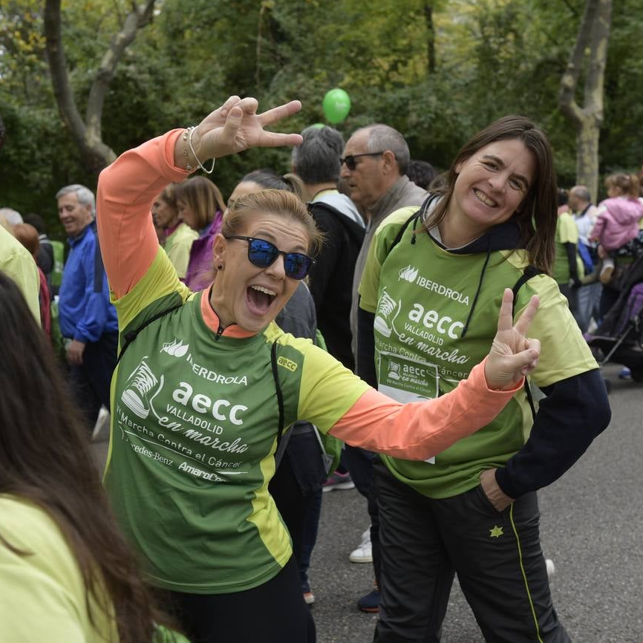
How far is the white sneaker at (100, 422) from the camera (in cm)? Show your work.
Edge pixels: (106, 408), (95, 441)
True span across the line of sight ≈ 29.9 cm
Apparent span = √((106 - 95)² + (441 - 408)²) = 35 px
Focal length ≈ 920 px
Depth = focal length · true span / apparent span = 920 · 29.9 / 35 = 785.9 cm
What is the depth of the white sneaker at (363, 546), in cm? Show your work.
Edge pixels: (369, 527), (369, 563)
True span across the line of sight ≈ 19.0 cm
Apparent span = 563 - 527 = 36 px
Depth = focal length · true span / apparent span = 920 · 19.0 / 36 = 485.6 cm
